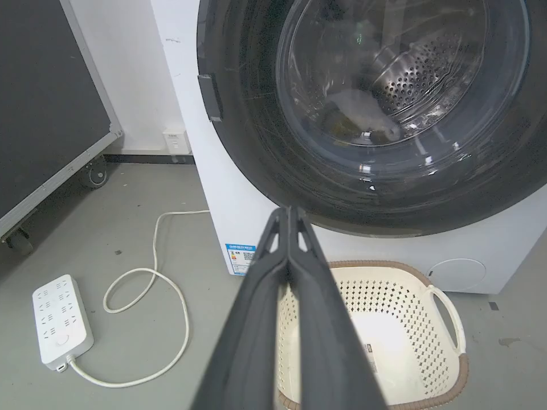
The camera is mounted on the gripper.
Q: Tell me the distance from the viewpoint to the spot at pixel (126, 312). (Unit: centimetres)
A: ~68.0cm
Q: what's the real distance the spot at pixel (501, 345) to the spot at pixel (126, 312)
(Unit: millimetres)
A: ~856mm
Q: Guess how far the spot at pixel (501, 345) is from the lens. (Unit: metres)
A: ~0.518m
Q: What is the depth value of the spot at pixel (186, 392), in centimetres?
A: ~52.3cm
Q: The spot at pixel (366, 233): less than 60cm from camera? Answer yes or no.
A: yes
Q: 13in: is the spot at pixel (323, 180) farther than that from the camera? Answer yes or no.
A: yes
